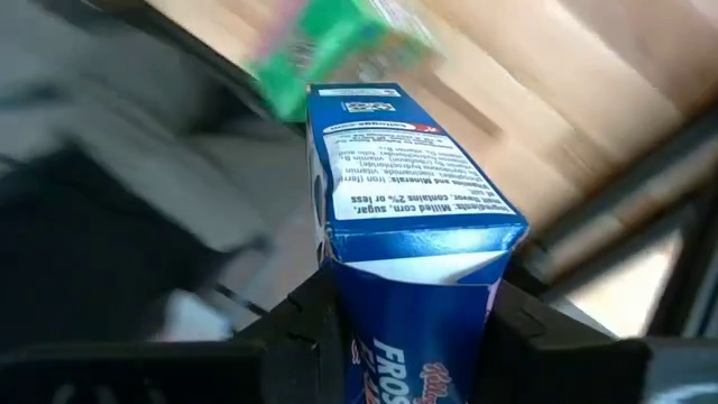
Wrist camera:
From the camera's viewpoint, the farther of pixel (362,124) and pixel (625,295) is pixel (625,295).
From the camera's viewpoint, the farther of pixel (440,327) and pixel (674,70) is pixel (674,70).
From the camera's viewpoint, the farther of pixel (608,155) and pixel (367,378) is pixel (608,155).
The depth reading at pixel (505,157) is 0.315 metres.
